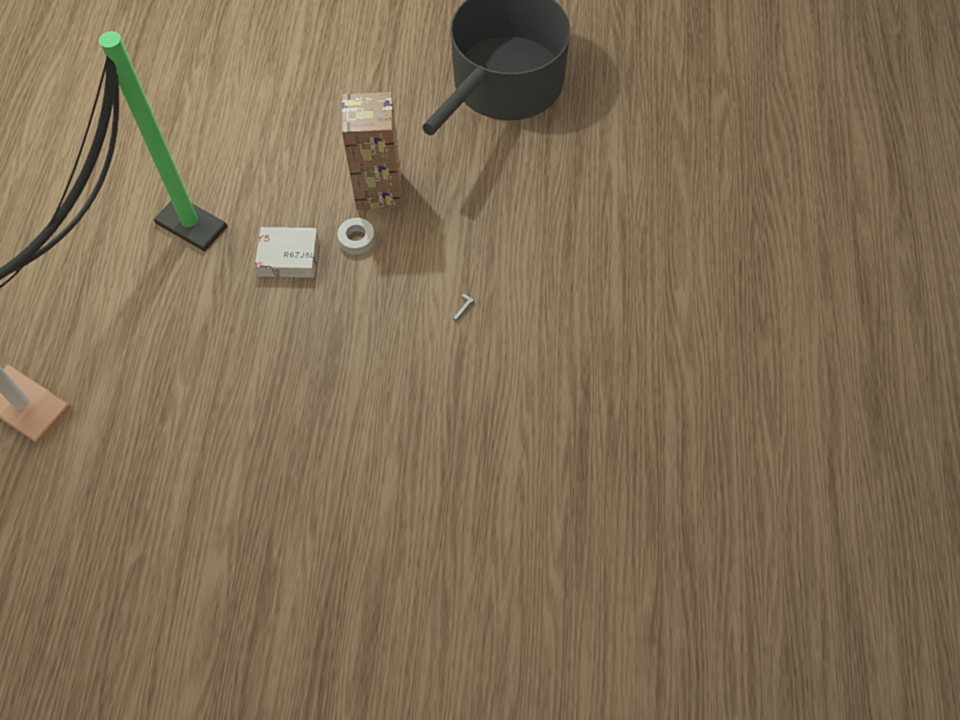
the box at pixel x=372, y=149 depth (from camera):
1.53 meters
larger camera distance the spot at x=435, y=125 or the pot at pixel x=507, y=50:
the pot at pixel x=507, y=50
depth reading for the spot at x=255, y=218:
1.66 meters
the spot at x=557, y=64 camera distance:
1.68 meters
